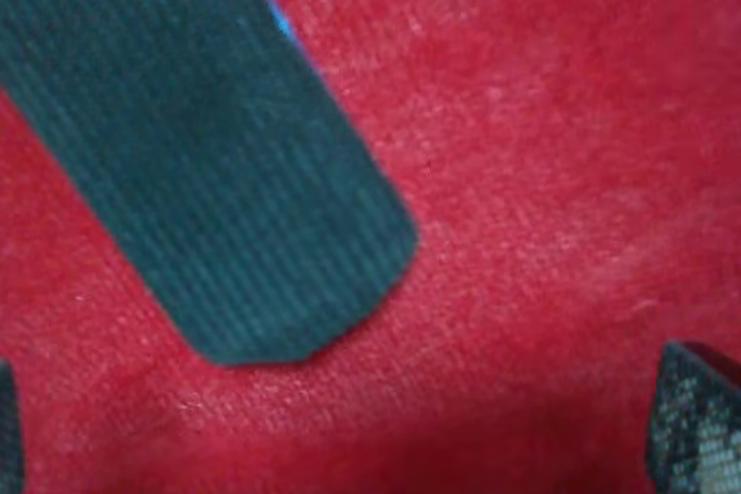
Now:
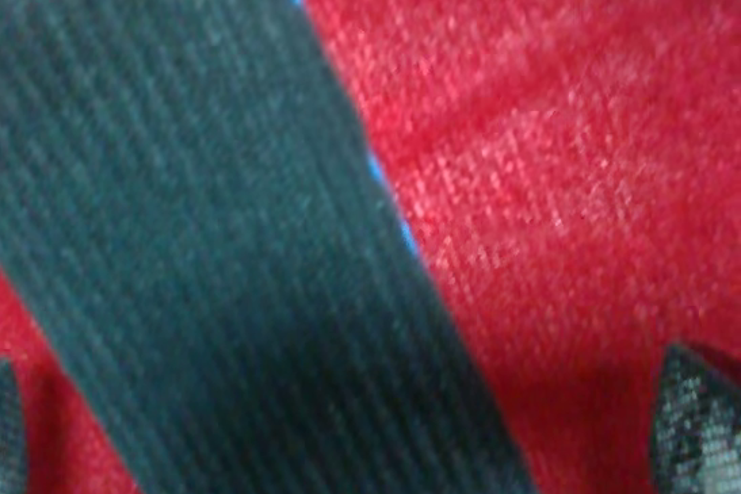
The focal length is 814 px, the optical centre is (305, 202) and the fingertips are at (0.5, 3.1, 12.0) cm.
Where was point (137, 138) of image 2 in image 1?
out of view
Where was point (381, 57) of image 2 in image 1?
out of view
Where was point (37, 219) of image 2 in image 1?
[9, 22]
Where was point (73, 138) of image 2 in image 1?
out of view
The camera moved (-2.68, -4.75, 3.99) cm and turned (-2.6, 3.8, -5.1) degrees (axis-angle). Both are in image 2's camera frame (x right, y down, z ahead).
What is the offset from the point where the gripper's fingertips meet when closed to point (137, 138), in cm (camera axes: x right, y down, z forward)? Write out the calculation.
In image 1: out of view, so can't triangulate
Estimated depth ≈ 10.3 cm
Right of the camera = (x − centre x) × depth / focal length = (137 − 305) × 10.3 / 814 = -2.1 cm
Down from the camera = (y − centre y) × depth / focal length = (138 − 202) × 10.3 / 814 = -0.8 cm
From the fingertips = (right, down, depth) − fingertips = (-2.1, -0.8, 10.3) − (0.5, 3.1, 12.0) = (-2.6, -3.9, -1.7) cm
Between the fingers? no
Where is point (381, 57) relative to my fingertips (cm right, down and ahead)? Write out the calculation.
In image 1: out of view, so can't triangulate
Estimated depth ≈ 12.9 cm
Right of the camera = (x − centre x) × depth / focal length = (381 − 305) × 12.9 / 814 = 1.2 cm
Down from the camera = (y − centre y) × depth / focal length = (57 − 202) × 12.9 / 814 = -2.3 cm
From the fingertips = (right, down, depth) − fingertips = (1.2, -2.3, 12.9) − (0.5, 3.1, 12.0) = (0.7, -5.4, 0.9) cm
Between the fingers? no
